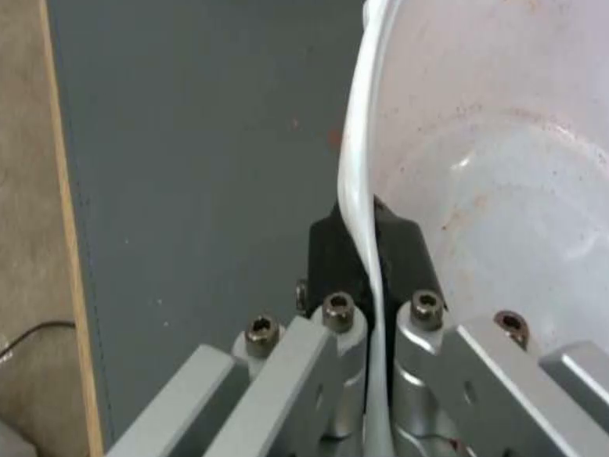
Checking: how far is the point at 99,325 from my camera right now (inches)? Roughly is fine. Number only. 6
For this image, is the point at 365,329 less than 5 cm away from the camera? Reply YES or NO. NO.
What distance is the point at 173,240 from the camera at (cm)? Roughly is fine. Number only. 17
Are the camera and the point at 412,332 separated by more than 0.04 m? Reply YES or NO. YES.
